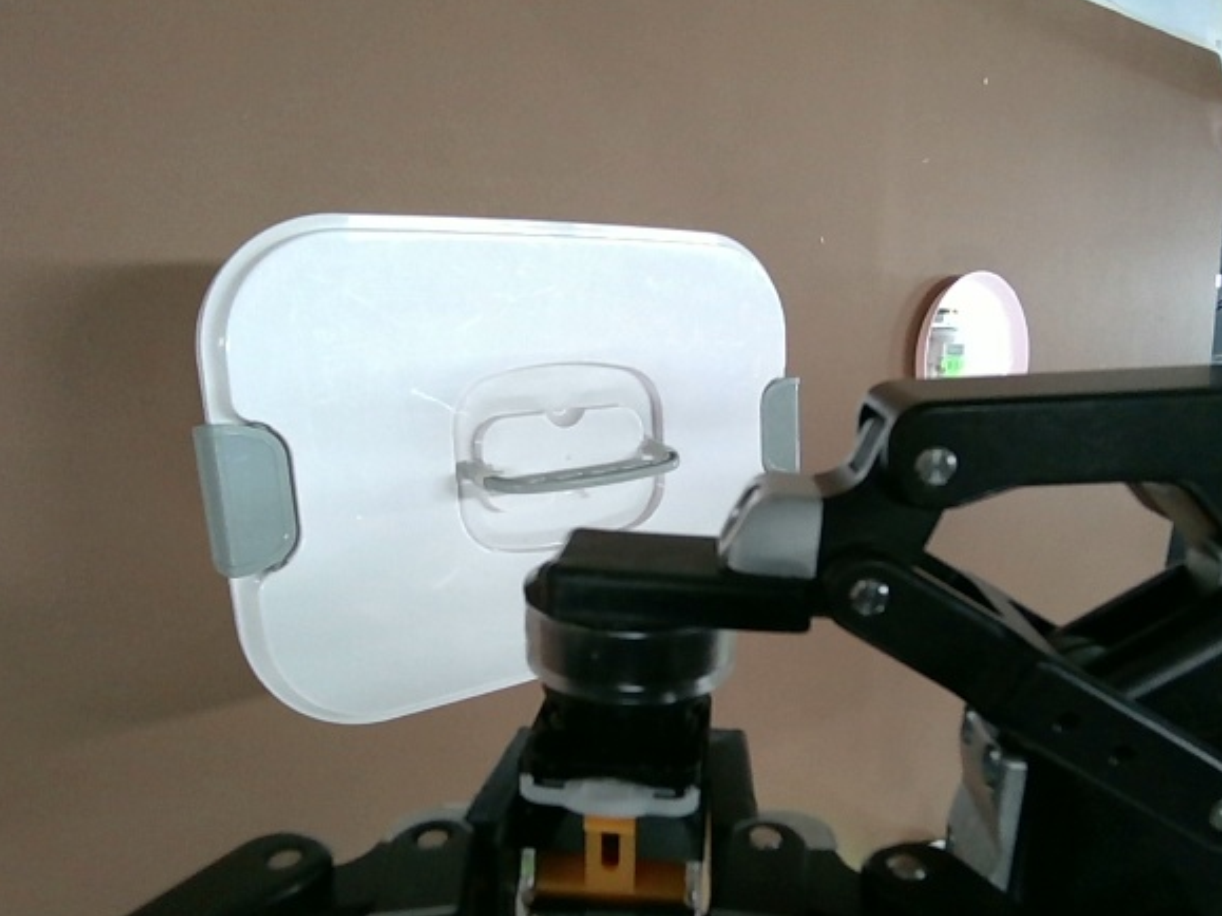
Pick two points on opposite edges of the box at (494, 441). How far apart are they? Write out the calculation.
Real size ~ 23.7 cm
Edges: (494, 220), (494, 691)
Size in pixels = 691 - 220 = 471 px
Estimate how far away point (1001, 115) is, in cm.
85.7
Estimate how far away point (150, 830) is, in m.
0.47
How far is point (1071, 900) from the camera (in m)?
0.12
